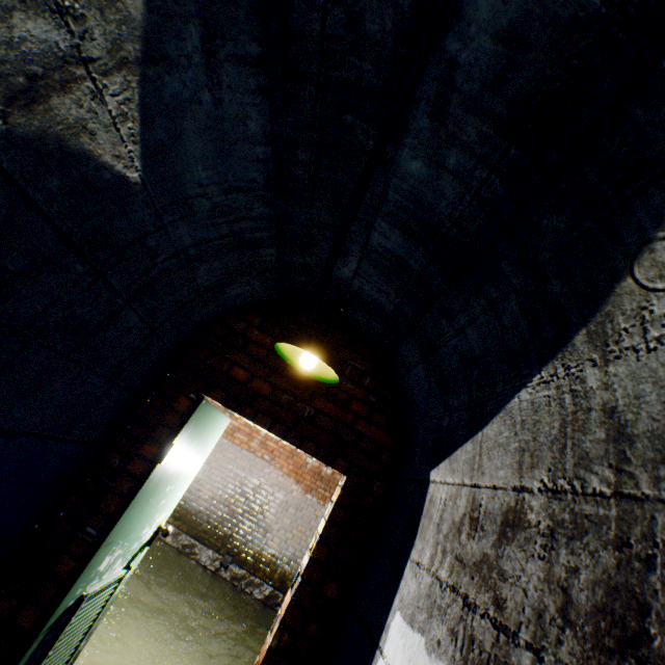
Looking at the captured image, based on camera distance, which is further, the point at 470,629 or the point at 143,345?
the point at 143,345

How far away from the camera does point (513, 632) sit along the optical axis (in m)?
0.79

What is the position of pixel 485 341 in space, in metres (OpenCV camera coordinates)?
(0.61, 0.03, 1.32)

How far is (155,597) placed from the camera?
15.0 feet

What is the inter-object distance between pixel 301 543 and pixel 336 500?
196 inches

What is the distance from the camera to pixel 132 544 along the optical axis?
7.70 feet

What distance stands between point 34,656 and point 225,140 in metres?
2.76

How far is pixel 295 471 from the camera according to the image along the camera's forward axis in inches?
255

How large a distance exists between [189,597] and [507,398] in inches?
238

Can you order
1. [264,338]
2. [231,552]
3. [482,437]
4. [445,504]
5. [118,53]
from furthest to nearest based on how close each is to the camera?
[231,552], [264,338], [445,504], [482,437], [118,53]

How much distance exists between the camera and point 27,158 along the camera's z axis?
0.90m

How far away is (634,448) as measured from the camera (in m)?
0.70

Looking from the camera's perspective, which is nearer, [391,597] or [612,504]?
[612,504]

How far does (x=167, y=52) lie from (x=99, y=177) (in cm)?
44

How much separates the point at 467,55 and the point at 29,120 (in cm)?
114

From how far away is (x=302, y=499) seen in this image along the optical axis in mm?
6332

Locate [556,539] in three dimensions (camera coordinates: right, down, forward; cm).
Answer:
(54, 50, 80)

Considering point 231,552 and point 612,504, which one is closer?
point 612,504

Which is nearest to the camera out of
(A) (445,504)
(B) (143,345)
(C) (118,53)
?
(C) (118,53)

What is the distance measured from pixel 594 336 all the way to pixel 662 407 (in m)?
0.23

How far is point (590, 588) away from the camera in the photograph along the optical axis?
2.20 feet

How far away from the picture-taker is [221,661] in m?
4.23

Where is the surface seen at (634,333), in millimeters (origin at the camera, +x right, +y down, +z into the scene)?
(685, 1, 755)
